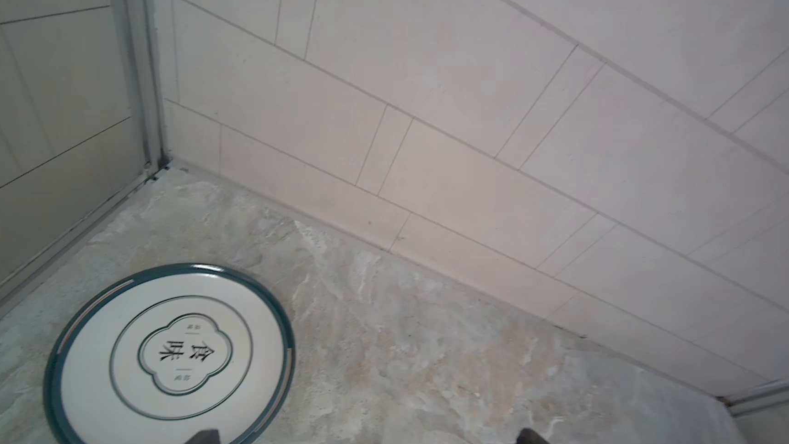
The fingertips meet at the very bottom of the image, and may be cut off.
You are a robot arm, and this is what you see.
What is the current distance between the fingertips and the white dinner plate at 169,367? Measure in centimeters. 25.9
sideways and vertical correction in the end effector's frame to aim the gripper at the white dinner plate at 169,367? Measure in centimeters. 18.1 to the left, then 11.8 down
